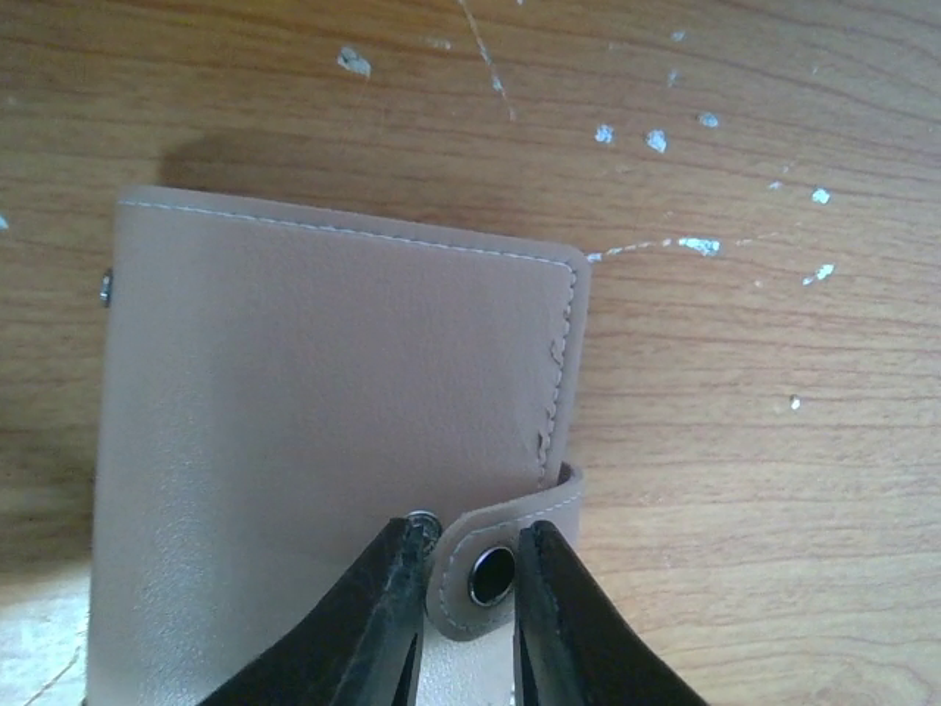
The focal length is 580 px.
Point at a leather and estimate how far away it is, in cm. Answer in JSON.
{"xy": [325, 374], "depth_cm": 8.8}
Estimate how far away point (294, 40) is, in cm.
10.3
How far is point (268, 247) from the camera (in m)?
0.085
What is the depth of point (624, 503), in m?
0.131
